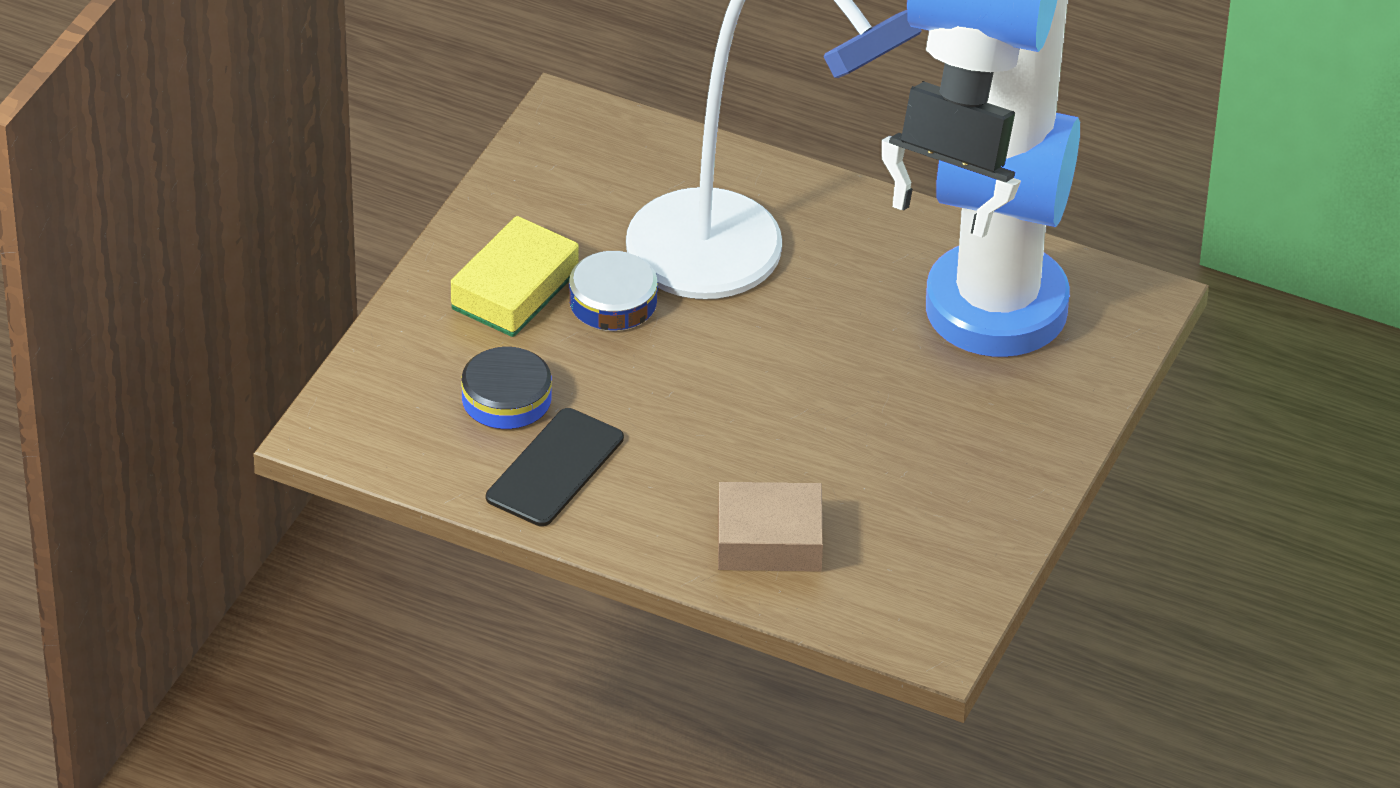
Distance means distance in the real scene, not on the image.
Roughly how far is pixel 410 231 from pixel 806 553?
1381 mm

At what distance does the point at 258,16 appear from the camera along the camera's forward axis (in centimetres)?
502.7

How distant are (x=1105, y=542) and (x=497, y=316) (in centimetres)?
97.4

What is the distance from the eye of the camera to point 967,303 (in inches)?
191.10

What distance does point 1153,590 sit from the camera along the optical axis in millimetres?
5494

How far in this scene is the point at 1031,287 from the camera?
4.841 metres

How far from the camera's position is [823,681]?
17.680ft

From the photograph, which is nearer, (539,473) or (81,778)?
(539,473)

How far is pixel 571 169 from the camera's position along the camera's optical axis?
5.036 meters

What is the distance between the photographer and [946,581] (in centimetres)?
463.5

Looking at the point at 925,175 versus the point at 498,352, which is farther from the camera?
the point at 925,175

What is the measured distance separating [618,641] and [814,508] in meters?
0.817

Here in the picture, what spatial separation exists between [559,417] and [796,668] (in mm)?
728

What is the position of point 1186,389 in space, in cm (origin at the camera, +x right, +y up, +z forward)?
(55.3, 0.5, 572.2)

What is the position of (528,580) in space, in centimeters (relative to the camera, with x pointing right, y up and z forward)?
(-18.7, -20.3, 548.9)

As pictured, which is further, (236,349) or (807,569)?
(236,349)

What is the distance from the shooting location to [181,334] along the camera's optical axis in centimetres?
509.8

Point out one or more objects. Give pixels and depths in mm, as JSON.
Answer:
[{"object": "can", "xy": [613, 291], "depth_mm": 4857}]
